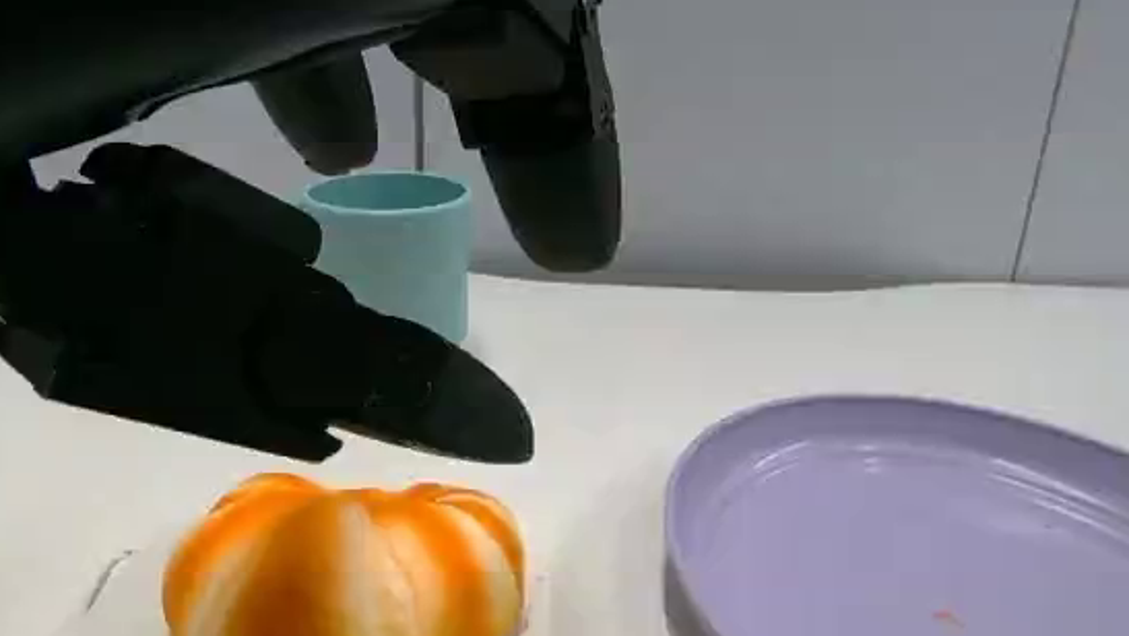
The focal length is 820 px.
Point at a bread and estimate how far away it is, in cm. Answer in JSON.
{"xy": [347, 591], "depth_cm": 20.7}
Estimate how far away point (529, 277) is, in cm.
55.9
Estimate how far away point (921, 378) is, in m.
0.40
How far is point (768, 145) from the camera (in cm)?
51.0
